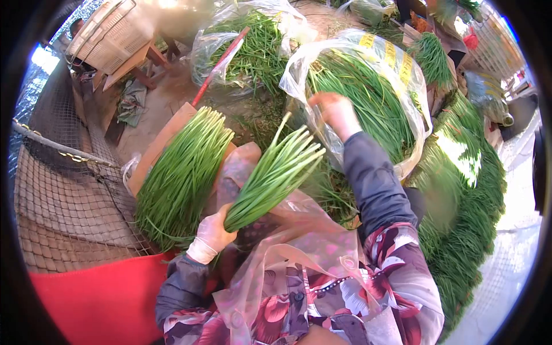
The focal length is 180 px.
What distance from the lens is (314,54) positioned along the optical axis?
51.2 cm

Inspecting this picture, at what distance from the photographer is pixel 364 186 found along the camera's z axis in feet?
0.951

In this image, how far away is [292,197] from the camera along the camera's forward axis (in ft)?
1.712

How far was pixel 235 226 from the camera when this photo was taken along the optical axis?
0.340 m

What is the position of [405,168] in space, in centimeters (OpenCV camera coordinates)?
(45.4, -1.1, 50.9)

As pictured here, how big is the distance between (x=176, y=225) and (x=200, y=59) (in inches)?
25.61

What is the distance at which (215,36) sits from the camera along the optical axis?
542 mm

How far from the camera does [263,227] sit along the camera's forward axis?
420 millimetres

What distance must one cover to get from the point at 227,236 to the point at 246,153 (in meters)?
0.258

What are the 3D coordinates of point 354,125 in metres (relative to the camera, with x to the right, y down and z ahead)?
(0.154, -0.094, 0.323)

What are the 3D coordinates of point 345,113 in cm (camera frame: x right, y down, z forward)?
(13.6, -11.7, 32.4)

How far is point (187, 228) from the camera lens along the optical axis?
52.8 cm

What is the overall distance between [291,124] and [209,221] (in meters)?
0.532

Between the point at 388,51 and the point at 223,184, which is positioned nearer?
the point at 223,184

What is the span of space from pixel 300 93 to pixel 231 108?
0.504m

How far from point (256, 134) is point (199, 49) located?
49.8cm

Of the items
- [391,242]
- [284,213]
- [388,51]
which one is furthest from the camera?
[388,51]

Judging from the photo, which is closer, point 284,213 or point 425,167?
point 284,213

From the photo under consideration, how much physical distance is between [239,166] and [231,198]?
85 mm

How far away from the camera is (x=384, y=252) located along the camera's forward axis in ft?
0.708

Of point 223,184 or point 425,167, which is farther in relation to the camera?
point 425,167

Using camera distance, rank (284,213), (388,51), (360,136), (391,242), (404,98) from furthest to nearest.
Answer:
(388,51)
(404,98)
(284,213)
(360,136)
(391,242)

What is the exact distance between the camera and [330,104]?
1.104 ft
